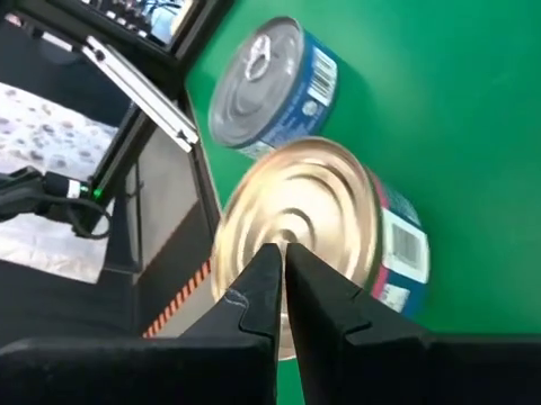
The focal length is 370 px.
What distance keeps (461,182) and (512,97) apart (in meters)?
0.037

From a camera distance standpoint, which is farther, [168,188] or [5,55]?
[5,55]

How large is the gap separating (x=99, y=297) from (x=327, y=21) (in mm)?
2240

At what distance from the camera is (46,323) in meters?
1.841

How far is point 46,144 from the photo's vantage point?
106.64 inches

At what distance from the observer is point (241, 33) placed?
13.45 inches

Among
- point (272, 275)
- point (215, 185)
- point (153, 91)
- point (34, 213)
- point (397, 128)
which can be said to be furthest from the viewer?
point (34, 213)

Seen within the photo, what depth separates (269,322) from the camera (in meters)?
0.062

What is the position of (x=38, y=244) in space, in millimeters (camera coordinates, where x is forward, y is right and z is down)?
(2056, -1347, 246)

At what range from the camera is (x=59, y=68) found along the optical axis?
3071mm

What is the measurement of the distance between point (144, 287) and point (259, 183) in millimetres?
2327

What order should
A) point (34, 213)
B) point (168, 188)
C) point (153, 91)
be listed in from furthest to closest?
1. point (168, 188)
2. point (34, 213)
3. point (153, 91)

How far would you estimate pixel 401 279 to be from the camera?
122 mm

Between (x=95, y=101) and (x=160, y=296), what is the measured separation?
2048 millimetres

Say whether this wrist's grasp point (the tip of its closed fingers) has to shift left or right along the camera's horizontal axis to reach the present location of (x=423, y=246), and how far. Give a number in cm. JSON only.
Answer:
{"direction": "right", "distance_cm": 5.0}

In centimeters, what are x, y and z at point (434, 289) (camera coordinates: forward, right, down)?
(14.1, 6.2, 3.3)

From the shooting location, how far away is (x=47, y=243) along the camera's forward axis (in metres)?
2.096

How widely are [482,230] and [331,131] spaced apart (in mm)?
99

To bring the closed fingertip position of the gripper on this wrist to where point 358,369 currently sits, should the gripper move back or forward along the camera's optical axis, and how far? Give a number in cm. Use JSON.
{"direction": "back", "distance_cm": 5.6}

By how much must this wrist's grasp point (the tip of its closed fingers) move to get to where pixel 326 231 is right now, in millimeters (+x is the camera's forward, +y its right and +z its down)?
(20, 14, -7)

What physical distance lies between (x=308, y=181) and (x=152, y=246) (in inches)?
94.65

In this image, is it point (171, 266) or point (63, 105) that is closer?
point (171, 266)

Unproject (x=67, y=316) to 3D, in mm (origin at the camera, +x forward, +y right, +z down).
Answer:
(1928, -1103, 620)

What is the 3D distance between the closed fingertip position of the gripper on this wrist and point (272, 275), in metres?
0.028

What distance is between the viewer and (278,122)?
0.197m

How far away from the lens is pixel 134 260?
8.058 feet

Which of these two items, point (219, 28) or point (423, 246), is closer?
point (423, 246)
